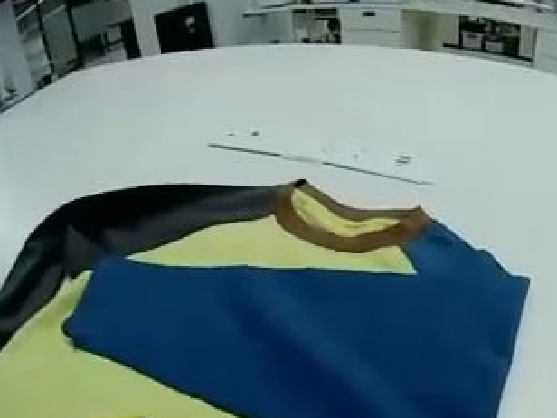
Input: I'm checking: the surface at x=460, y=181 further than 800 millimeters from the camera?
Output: no
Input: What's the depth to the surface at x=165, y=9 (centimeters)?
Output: 265
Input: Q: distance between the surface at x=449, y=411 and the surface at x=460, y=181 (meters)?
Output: 0.25
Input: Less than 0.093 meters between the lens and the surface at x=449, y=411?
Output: no
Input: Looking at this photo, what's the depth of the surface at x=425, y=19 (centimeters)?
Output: 225
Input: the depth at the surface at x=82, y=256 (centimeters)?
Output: 34
